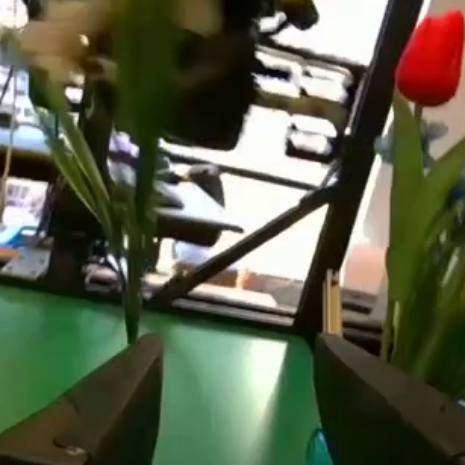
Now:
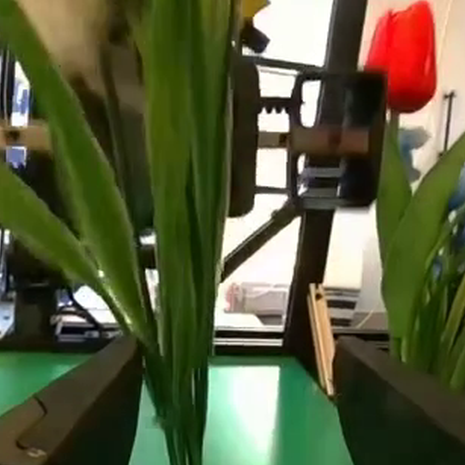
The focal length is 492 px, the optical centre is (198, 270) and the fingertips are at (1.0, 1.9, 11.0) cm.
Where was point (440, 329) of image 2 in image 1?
[433, 302]
